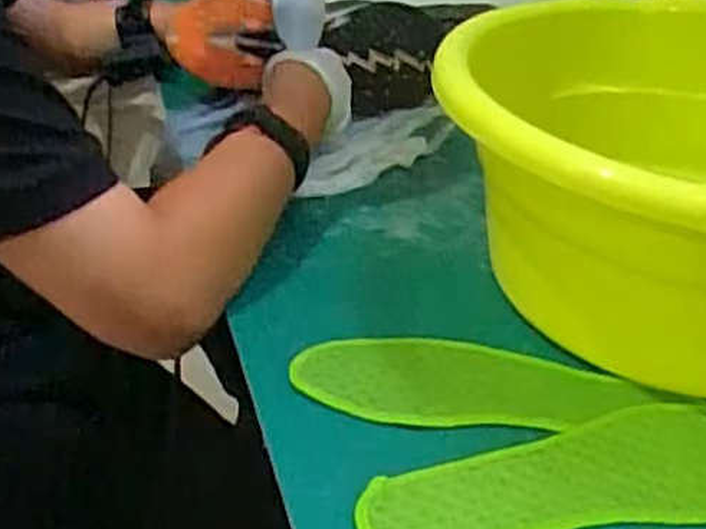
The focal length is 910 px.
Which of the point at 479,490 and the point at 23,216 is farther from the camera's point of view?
the point at 23,216

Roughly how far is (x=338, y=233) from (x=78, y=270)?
0.209 meters

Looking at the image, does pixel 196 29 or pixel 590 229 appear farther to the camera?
pixel 196 29

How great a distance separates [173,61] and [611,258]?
558 mm

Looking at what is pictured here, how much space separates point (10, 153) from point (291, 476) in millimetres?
240

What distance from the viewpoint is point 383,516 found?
0.472 metres

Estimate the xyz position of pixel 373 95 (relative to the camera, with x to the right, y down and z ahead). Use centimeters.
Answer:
(2.0, -16.7, 90.0)

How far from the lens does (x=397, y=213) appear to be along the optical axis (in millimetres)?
752

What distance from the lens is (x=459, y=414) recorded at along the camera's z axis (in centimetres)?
54.0

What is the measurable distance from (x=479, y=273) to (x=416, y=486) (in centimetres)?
23.2

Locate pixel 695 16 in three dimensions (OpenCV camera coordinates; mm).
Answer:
(275, -201, 696)

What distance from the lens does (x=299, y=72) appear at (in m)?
0.768

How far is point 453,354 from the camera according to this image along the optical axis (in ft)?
1.923

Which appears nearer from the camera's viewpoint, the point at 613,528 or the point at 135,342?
the point at 613,528

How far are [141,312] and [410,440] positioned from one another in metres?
0.194

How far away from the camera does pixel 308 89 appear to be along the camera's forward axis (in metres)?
0.782

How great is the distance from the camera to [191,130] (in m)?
0.850

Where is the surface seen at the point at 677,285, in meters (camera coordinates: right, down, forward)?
(0.182, 0.012, 0.491)

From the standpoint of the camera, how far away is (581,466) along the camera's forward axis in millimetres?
501

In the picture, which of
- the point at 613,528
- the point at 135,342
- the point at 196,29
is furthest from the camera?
the point at 196,29

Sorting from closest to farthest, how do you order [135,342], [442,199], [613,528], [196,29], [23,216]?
[613,528]
[23,216]
[135,342]
[442,199]
[196,29]

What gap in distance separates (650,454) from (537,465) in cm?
6.6

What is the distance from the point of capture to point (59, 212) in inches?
22.01
